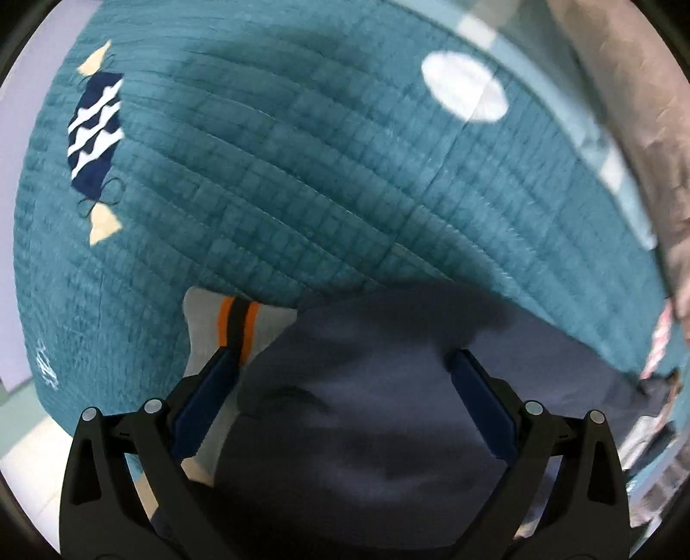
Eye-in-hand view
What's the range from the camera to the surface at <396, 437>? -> 10.8 centimeters.
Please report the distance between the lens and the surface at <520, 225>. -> 12.0 centimeters.
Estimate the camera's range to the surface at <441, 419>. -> 11.0 centimeters.
